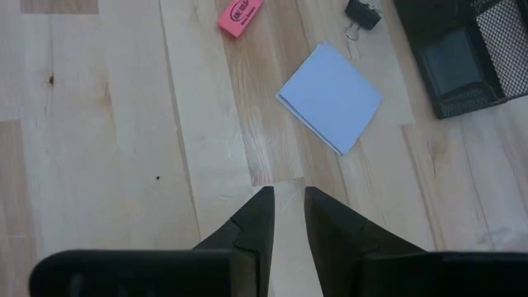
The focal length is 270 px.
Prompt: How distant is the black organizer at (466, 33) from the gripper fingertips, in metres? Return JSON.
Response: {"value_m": 0.335}

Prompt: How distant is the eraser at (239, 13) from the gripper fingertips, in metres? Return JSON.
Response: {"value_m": 0.174}

